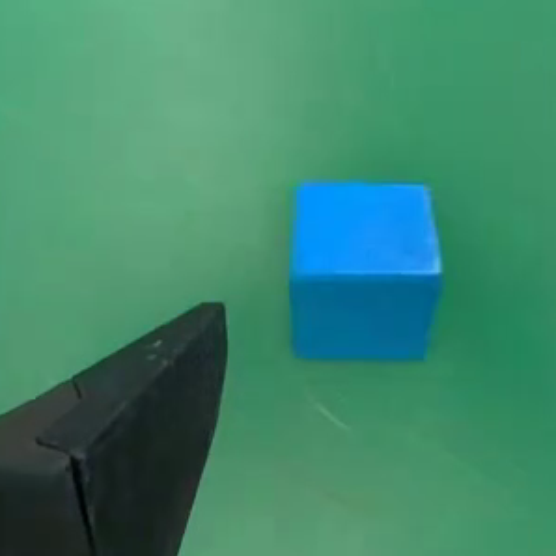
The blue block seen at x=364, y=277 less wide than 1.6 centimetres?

nope

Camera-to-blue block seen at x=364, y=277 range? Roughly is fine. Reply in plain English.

About 12 centimetres from the camera.

